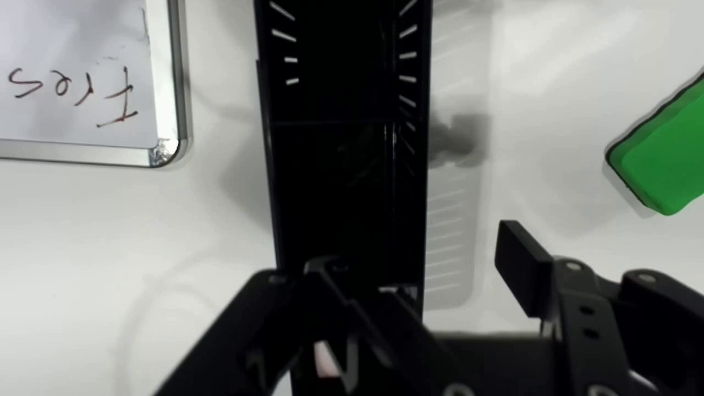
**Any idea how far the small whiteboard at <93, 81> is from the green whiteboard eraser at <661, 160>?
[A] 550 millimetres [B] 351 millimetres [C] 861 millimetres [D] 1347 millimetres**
[B]

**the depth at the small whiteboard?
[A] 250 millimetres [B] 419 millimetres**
[A]

